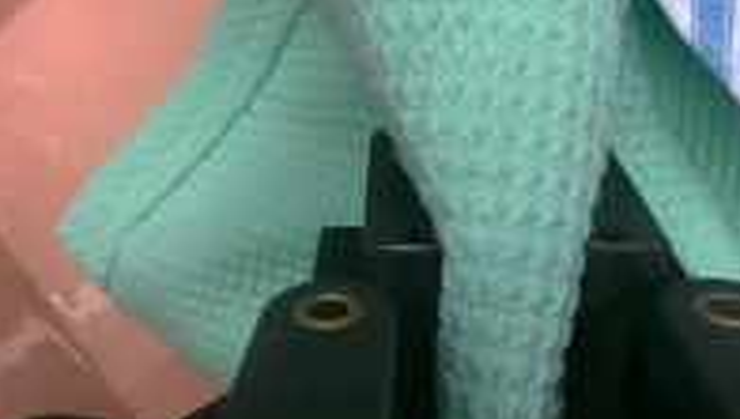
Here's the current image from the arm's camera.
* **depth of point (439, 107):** 81 millimetres
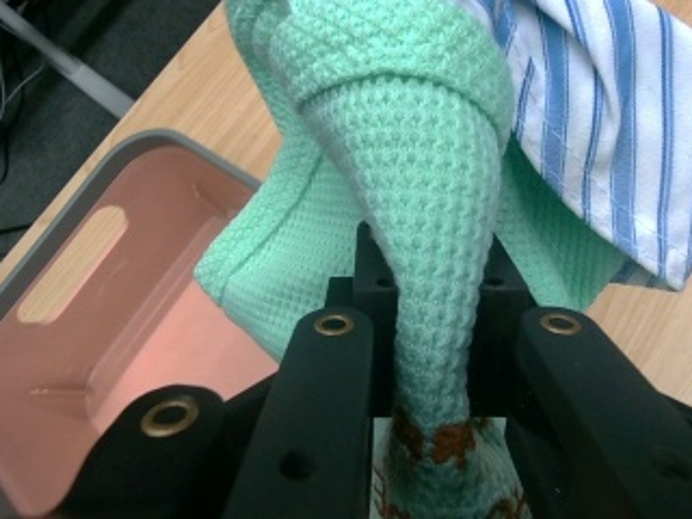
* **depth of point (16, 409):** 284 millimetres
